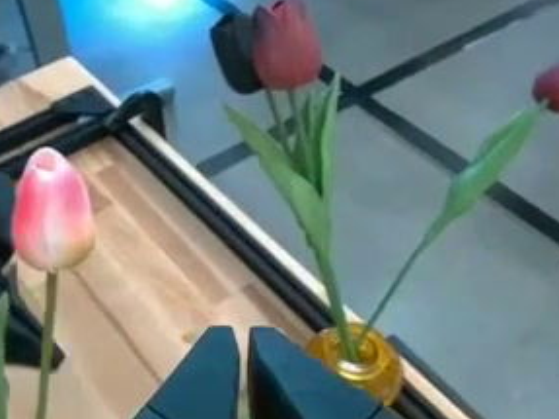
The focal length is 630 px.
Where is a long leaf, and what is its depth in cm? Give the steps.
Position in the image: (306, 205)
Edge pixels: (251, 121), (328, 241)
Apparent size = √((328 - 251)² + (241 - 121)²) = 143 px
Actual size ≈ 8.4 cm
Depth = focal length × actual size / apparent size = 630 × 8.4 / 143 = 37.0 cm
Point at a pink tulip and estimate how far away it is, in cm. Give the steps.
Position in the image: (51, 225)
Edge pixels: (14, 210), (90, 210)
Apparent size = 90 - 14 = 76 px
Actual size ≈ 2.9 cm
Depth = focal length × actual size / apparent size = 630 × 2.9 / 76 = 24.0 cm
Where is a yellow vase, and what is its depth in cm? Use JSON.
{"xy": [376, 373], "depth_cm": 43.4}
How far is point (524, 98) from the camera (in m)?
2.046
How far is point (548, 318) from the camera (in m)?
1.525
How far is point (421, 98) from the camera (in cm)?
208.4
